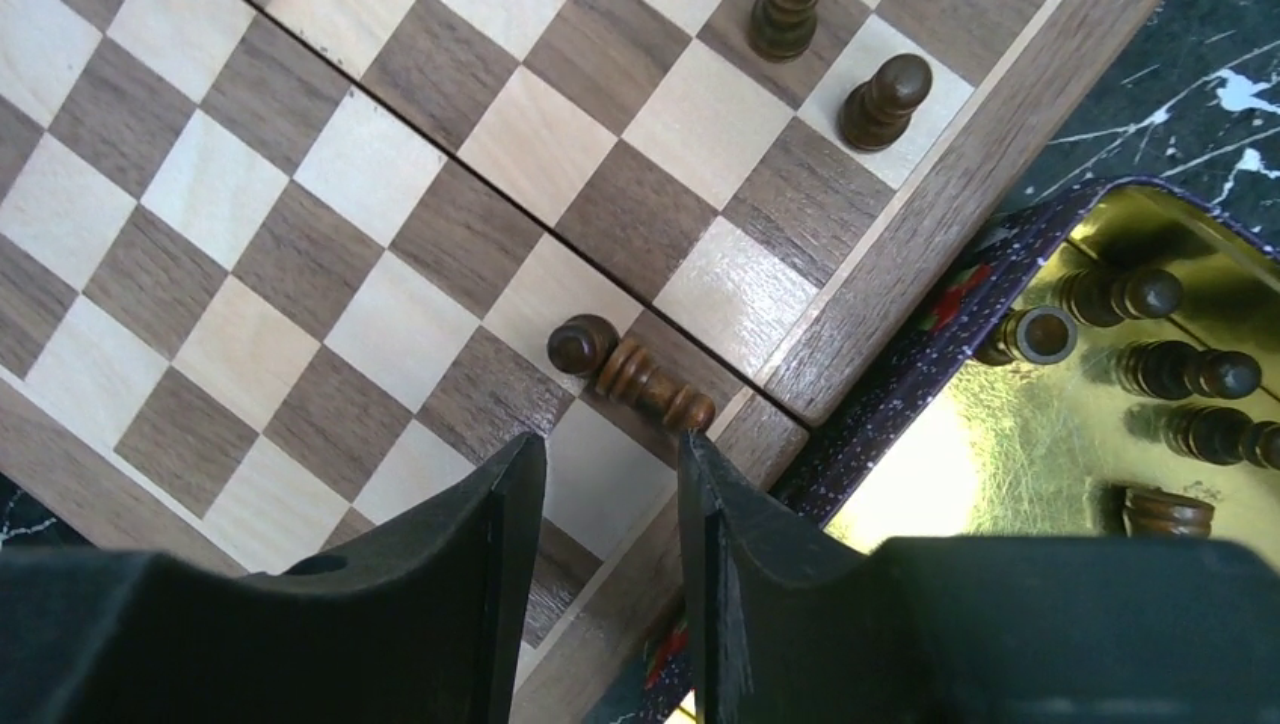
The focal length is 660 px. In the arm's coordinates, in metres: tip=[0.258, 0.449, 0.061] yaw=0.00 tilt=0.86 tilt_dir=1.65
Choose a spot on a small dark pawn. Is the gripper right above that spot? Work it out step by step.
Small dark pawn: pixel (793, 38)
Going straight down, the gripper lands at: (614, 438)
Gap right in the picture ≈ 0.042 m
Gap up in the picture ≈ 0.093 m
Picture right, in the arm's axes = (cos(yaw), sin(yaw)) = (cos(0.00), sin(0.00)) = (1.000, 0.000)
Picture up, in the arm's axes = (-sin(yaw), cos(yaw)) = (0.000, 1.000)
Move = gap right * picture right + gap up * picture up = 0.042 * (1.000, 0.000) + 0.093 * (0.000, 1.000) = (0.042, 0.093) m
New position = tip + move = (0.258, 0.449) + (0.042, 0.093) = (0.300, 0.542) m
Length of the move = sqrt(0.042^2 + 0.093^2) = 0.102 m
Lined up (within 0.02 m)? 0.102 >= 0.02, so no
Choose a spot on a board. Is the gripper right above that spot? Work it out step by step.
Board: pixel (335, 187)
Going straight down, the gripper lands at: (614, 438)
Gap right in the picture ≈ -0.070 m
Gap up in the picture ≈ 0.064 m
Picture right, in the arm's axes = (cos(yaw), sin(yaw)) = (cos(0.00), sin(0.00)) = (1.000, 0.000)
Picture up, in the arm's axes = (-sin(yaw), cos(yaw)) = (0.000, 1.000)
Move = gap right * picture right + gap up * picture up = -0.070 * (1.000, 0.000) + 0.064 * (0.000, 1.000) = (-0.070, 0.064) m
New position = tip + move = (0.258, 0.449) + (-0.070, 0.064) = (0.188, 0.513) m
Length of the move = sqrt((-0.070)^2 + 0.064^2) = 0.095 m
Lined up (within 0.02 m)? 0.095 >= 0.02, so no
